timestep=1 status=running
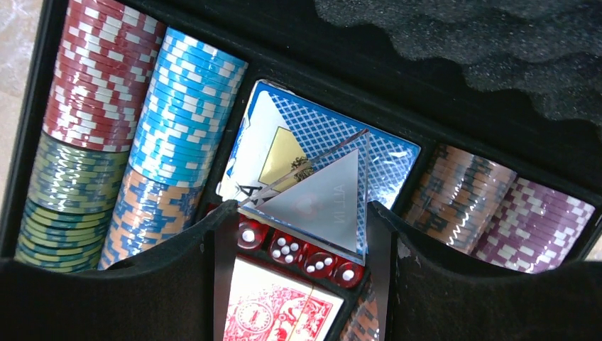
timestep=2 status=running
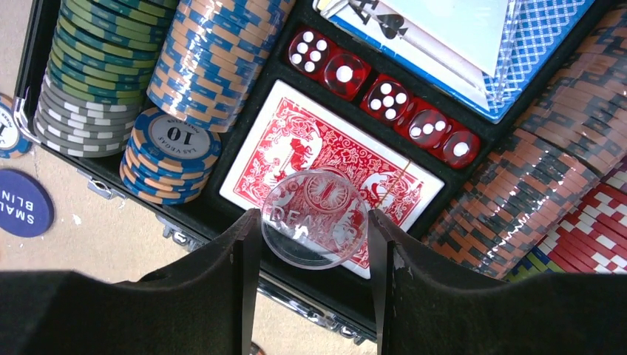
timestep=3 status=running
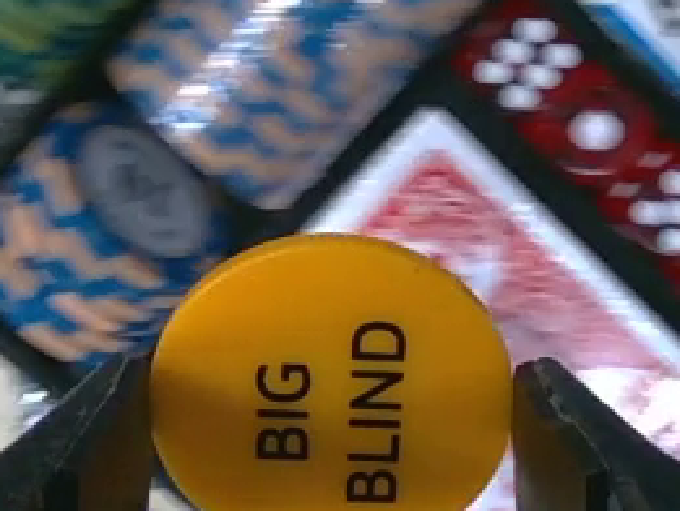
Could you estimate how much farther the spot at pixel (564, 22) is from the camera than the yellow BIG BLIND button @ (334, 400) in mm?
53 millimetres.
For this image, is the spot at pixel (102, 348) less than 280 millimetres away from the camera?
Yes.
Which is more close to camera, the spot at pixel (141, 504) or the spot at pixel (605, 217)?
The spot at pixel (141, 504).
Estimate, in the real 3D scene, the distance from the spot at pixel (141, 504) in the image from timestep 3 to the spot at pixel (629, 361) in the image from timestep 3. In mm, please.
118 millimetres.
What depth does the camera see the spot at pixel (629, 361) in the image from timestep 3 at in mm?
218 millimetres.
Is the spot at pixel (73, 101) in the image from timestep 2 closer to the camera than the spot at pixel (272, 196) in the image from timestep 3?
Yes.
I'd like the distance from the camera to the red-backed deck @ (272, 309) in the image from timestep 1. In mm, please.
182 millimetres.
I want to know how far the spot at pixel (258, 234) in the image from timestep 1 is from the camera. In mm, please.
171 millimetres.
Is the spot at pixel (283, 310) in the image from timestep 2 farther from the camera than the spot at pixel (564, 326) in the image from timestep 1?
Yes.
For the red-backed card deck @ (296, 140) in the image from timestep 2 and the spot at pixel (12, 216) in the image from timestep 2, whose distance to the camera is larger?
The spot at pixel (12, 216) in the image from timestep 2.
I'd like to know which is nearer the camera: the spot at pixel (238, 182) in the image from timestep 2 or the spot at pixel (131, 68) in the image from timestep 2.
The spot at pixel (131, 68) in the image from timestep 2.
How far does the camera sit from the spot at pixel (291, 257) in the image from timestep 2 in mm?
143 millimetres.
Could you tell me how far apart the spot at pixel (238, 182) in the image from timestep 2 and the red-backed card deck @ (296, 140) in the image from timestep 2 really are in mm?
36 millimetres.
